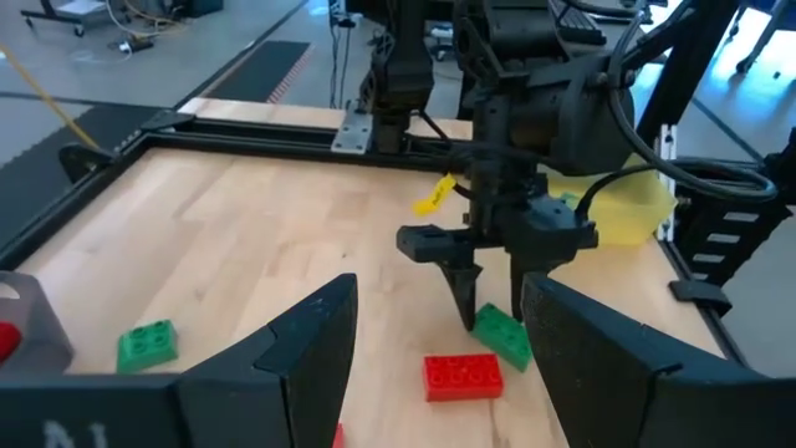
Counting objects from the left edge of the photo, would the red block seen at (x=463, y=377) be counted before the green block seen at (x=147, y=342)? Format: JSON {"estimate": "no"}
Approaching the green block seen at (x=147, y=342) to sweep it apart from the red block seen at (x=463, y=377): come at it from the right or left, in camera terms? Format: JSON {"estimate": "right"}
